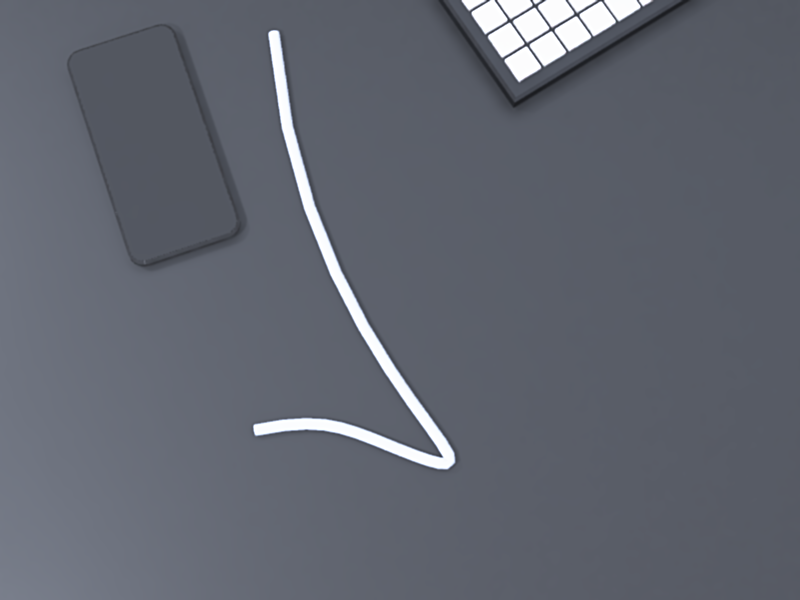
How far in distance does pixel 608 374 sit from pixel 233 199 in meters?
0.256

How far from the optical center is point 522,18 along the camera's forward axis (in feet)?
3.410

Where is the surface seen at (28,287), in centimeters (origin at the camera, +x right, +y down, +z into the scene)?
(-22.8, -0.8, 101.2)

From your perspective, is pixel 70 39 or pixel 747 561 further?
pixel 70 39

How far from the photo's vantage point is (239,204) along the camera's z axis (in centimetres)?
102.6

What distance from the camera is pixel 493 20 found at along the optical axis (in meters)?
1.039

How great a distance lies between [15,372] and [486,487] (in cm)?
29.4

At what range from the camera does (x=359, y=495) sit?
98.2 cm

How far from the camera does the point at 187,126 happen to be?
1.029 m

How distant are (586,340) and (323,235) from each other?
0.571 feet

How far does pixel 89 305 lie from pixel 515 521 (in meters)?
0.291

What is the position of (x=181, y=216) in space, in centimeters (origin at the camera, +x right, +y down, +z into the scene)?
(-13.5, -5.2, 101.5)

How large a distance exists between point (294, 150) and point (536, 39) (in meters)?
0.168

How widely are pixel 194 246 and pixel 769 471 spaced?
375mm

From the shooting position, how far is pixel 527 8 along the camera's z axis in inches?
41.07

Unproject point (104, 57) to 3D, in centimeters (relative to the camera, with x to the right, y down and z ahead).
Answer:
(-18.7, -15.3, 104.0)

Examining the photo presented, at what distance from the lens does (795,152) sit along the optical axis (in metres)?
1.037

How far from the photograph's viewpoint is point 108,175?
102.1cm

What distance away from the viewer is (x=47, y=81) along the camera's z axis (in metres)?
1.044

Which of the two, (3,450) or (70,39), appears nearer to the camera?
(3,450)
